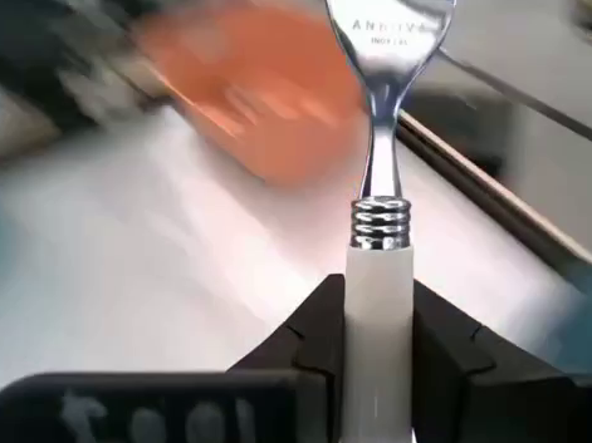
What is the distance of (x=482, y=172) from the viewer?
45.5 cm

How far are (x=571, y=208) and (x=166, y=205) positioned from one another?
1.567m

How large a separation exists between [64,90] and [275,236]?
39.0 cm

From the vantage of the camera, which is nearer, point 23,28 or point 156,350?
point 156,350

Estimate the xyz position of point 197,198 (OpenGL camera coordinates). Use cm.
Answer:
(-12.0, 2.8, -51.9)

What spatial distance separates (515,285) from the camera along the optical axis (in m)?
0.349

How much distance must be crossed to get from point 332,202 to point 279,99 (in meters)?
0.245

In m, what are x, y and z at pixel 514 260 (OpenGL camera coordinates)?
(0.206, -0.037, -0.367)

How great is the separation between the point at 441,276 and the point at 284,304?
15.1 centimetres

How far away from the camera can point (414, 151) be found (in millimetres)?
510

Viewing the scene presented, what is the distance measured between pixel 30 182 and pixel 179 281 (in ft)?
1.049

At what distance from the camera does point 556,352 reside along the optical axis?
23.2 centimetres

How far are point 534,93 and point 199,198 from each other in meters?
2.035

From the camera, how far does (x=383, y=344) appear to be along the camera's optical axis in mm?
78

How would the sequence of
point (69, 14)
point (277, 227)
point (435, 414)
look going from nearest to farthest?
point (435, 414), point (277, 227), point (69, 14)

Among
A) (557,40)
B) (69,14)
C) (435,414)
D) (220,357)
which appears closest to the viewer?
(435,414)

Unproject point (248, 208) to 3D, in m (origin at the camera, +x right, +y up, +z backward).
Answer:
(-0.055, 0.015, -0.491)

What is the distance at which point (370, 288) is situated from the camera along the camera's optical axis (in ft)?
0.265

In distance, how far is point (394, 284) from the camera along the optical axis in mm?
81

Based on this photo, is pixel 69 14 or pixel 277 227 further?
pixel 69 14

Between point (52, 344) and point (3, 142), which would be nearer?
point (52, 344)

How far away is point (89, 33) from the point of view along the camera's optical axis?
0.592m

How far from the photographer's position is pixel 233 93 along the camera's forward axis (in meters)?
0.629
